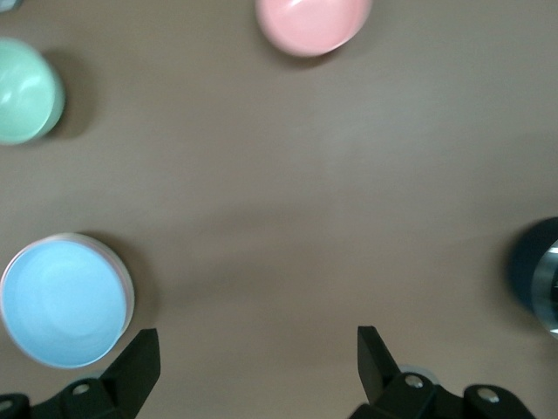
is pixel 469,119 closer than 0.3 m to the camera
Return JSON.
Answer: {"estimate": false}
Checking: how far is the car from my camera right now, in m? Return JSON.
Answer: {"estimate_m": null}
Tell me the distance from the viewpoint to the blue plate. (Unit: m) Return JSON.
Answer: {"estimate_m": 0.538}
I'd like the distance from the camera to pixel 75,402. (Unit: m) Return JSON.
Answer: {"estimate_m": 0.097}
